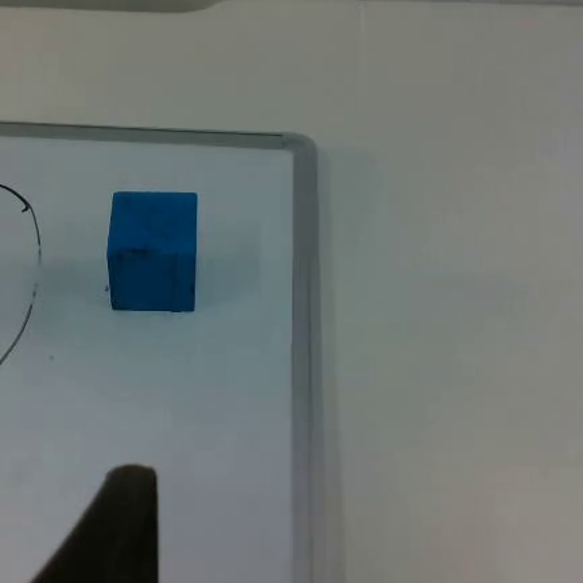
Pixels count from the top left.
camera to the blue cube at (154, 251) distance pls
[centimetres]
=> 43.8 cm
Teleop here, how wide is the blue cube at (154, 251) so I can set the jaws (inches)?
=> 1.9 in
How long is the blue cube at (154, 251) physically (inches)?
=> 2.6 in
